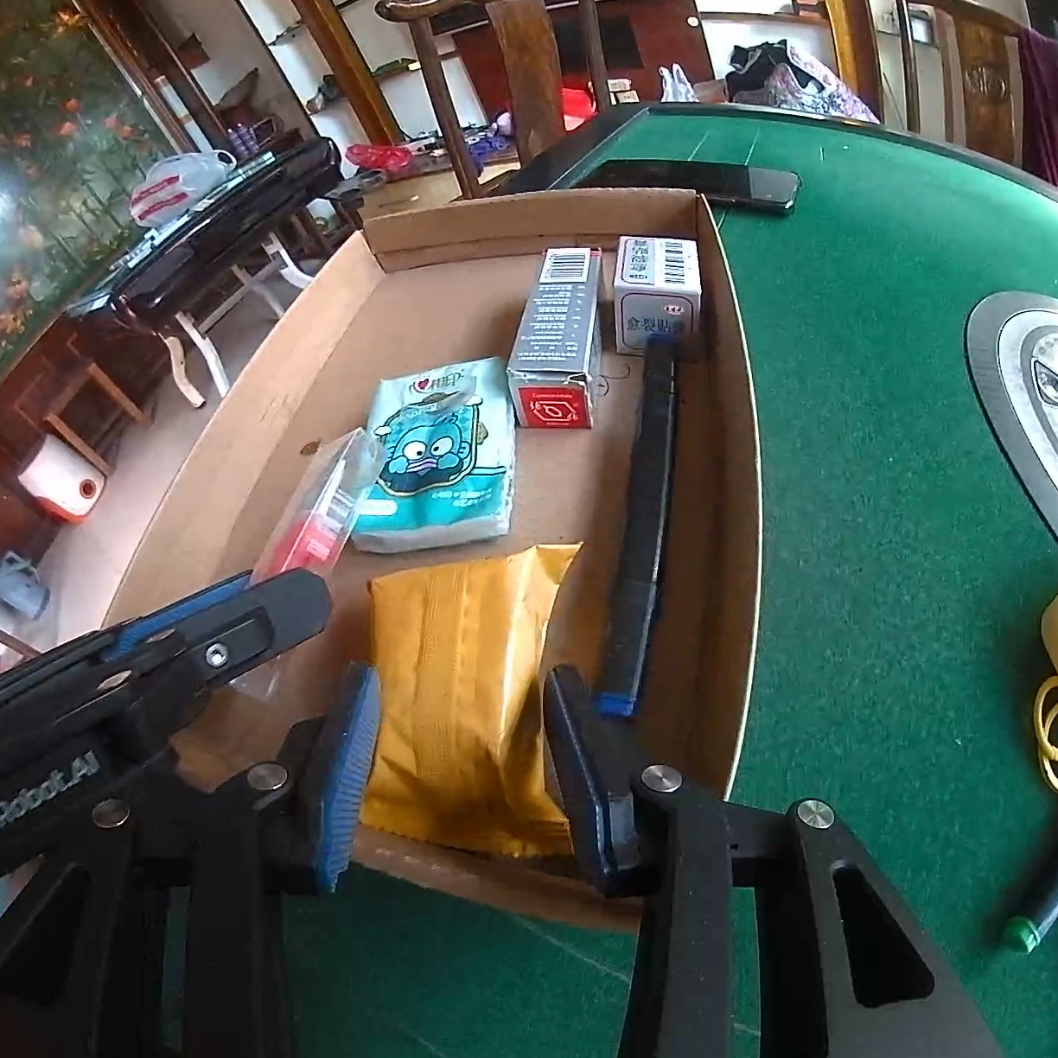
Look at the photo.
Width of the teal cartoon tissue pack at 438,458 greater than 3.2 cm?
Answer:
yes
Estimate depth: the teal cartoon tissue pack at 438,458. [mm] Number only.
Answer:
169
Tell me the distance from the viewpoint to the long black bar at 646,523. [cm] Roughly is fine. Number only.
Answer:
14
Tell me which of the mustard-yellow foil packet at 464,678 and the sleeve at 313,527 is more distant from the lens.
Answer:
sleeve
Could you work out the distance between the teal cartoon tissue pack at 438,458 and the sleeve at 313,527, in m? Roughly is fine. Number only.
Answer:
0.05
